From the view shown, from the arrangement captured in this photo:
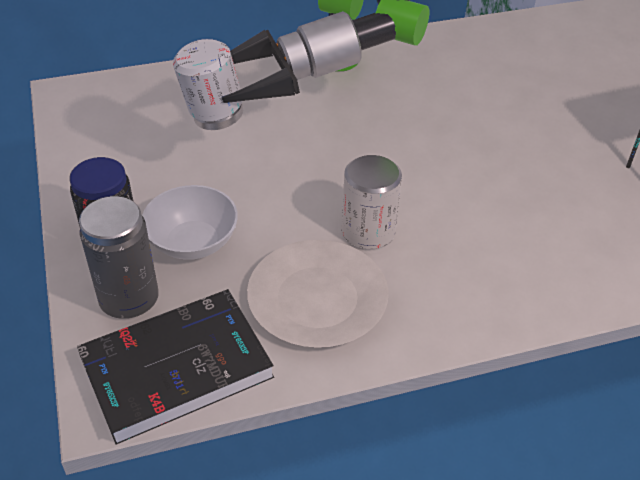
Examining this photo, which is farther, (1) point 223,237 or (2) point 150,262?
(1) point 223,237

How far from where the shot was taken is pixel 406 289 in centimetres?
106.9

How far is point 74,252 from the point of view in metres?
1.105

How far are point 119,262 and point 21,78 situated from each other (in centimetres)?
207.2

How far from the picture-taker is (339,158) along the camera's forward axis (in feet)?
4.094

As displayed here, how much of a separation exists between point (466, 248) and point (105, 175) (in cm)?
48.3

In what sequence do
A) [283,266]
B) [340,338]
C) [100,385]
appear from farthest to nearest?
[283,266], [340,338], [100,385]

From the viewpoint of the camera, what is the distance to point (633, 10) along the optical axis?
1560mm

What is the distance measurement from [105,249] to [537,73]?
2.722ft

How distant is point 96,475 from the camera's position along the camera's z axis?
1.779 meters

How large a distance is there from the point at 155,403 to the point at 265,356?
13.5cm

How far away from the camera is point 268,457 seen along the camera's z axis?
1815 mm

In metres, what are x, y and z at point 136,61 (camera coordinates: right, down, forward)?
(-0.634, -0.617, 2.865)

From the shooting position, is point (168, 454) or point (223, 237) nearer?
point (223, 237)

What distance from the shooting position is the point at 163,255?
3.621ft

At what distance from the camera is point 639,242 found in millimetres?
1134

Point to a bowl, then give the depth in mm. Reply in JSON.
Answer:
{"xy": [190, 221], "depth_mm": 1142}

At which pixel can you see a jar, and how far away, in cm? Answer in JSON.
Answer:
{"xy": [119, 257], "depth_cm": 94.4}

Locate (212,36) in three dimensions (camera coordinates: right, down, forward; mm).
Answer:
(-387, -732, 2983)
